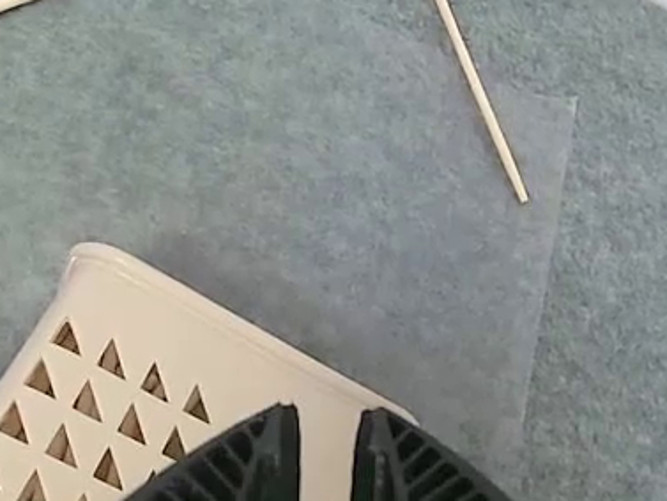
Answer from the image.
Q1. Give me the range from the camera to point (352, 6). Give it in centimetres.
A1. 43.0 cm

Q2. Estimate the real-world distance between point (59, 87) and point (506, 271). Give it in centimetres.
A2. 23.1 cm

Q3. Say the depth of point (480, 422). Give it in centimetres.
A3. 38.0 cm

